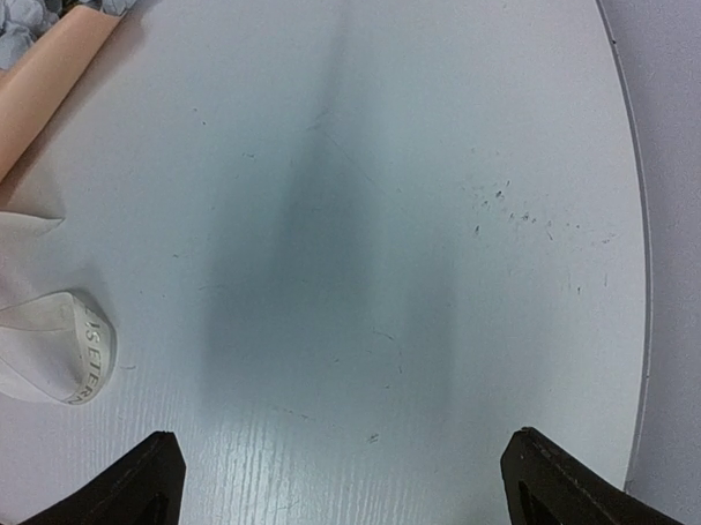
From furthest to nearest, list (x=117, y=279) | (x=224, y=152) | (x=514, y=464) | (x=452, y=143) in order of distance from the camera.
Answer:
(x=452, y=143) → (x=224, y=152) → (x=117, y=279) → (x=514, y=464)

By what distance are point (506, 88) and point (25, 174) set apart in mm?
374

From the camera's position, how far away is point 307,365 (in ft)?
0.738

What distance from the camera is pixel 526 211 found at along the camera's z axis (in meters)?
0.265

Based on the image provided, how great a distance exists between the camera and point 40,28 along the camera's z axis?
0.579 ft

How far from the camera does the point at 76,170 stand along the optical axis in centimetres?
22.2

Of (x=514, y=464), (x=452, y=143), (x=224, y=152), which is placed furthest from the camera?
(x=452, y=143)

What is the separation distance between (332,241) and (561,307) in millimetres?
169

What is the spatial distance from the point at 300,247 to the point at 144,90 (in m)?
0.162

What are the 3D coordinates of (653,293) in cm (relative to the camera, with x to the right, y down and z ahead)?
(26.1, 2.8, 27.5)

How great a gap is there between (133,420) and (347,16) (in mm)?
325

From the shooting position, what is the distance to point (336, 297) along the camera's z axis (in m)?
0.235

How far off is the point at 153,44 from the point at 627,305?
16.76 inches

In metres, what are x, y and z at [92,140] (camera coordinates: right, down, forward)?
(-0.178, -0.085, 0.227)

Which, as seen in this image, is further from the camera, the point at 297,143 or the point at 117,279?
the point at 297,143

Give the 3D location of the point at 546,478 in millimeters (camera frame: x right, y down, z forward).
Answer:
(46, 51, 76)

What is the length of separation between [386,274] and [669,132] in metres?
0.308

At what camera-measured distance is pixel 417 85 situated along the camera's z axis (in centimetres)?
27.1

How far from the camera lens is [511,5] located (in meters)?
0.309

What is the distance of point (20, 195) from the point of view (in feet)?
0.694

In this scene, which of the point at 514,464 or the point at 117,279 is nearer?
the point at 514,464

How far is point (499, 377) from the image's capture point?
0.241 metres

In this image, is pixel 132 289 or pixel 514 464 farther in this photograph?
pixel 132 289
